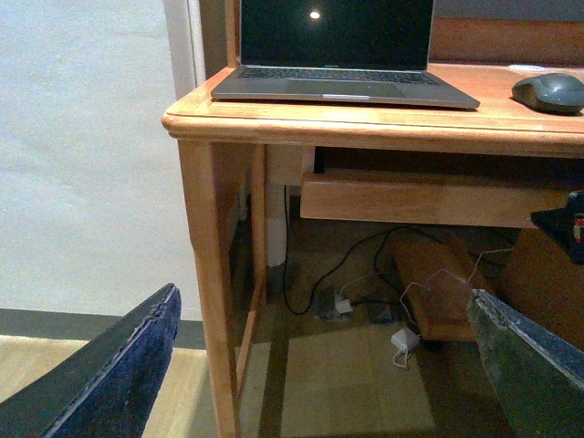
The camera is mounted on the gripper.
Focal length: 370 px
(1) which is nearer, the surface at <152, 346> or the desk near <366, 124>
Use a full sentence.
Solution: Looking at the surface at <152, 346> and the desk near <366, 124>, what sits nearer the lens is the surface at <152, 346>.
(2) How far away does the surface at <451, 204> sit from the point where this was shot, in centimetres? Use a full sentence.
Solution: The surface at <451, 204> appears at a camera distance of 39.7 centimetres.
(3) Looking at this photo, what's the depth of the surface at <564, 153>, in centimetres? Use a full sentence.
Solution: Looking through the camera, the surface at <564, 153> is about 35.4 centimetres away.
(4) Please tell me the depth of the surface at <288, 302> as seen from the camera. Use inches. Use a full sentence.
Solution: The estimated depth of the surface at <288, 302> from the camera is 45.0 inches.
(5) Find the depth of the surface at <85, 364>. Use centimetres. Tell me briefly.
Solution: The surface at <85, 364> is at a depth of 6.9 centimetres.
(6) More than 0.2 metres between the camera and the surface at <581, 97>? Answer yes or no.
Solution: yes
